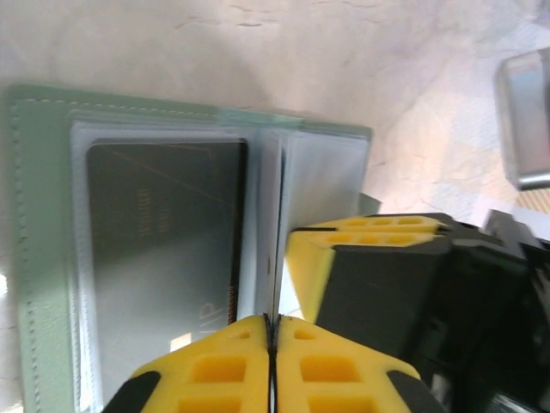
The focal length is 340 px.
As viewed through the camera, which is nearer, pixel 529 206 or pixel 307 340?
pixel 307 340

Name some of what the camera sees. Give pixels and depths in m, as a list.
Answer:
- dark card [163, 258]: 0.122 m

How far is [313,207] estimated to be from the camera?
160 mm

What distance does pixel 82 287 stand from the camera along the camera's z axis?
0.345 feet

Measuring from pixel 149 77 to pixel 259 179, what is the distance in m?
0.055

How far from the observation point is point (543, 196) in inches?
23.05

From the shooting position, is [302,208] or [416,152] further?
[416,152]

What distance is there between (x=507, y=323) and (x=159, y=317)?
4.71 inches

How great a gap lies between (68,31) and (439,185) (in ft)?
0.931

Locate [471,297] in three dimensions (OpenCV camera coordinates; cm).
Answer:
(6.5, 2.9, 10.7)

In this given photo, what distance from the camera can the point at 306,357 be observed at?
0.224 feet

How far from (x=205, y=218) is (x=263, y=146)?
36 millimetres

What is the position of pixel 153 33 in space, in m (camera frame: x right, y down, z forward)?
(-0.032, -0.049, 0.093)

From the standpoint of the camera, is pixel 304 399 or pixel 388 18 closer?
pixel 304 399

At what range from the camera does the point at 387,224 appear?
14.4 cm

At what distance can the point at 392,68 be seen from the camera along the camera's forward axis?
17.8 cm

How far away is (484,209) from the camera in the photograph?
43.0 centimetres

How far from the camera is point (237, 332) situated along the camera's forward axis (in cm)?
7.9
